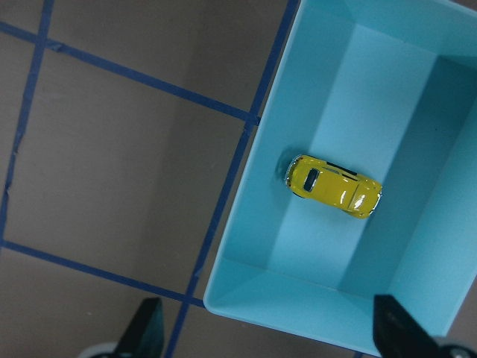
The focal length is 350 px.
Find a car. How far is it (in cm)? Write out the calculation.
Position in the image: (314, 178)
Edges: (287, 169), (378, 202)
Size in pixels = sqrt((378 - 287)**2 + (202 - 169)**2) = 97 px
True size ~ 10.6 cm
Depth = focal length * true size / size in pixels = 350 * 10.6 / 97 = 38.2 cm
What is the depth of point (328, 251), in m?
0.425
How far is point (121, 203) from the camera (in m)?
0.411
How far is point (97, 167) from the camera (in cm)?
40.0
